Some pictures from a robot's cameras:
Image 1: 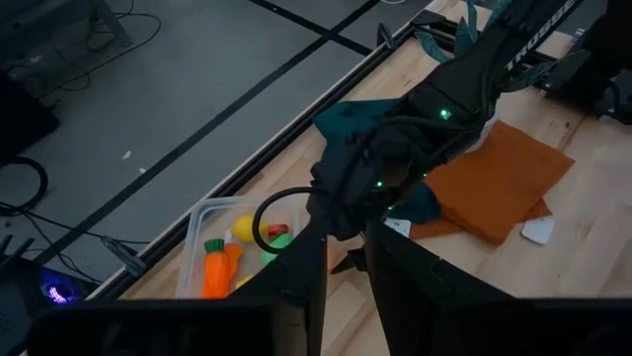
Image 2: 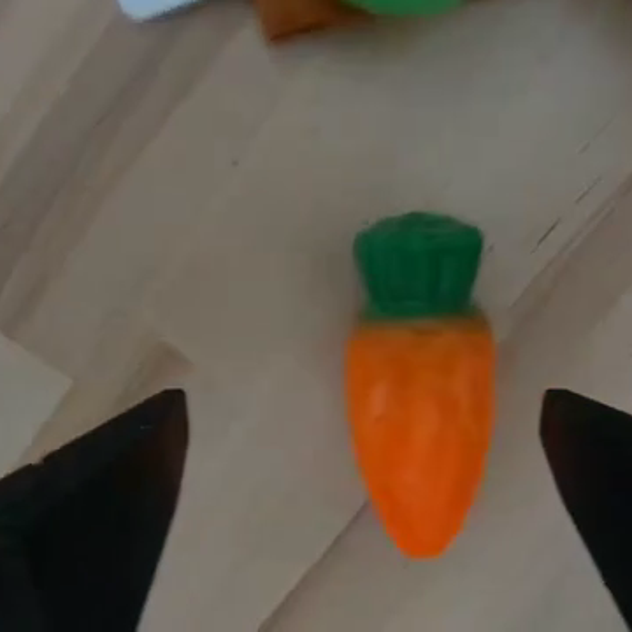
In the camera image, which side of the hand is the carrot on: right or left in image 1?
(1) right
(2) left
(2) left
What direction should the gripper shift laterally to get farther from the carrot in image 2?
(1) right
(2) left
(2) left
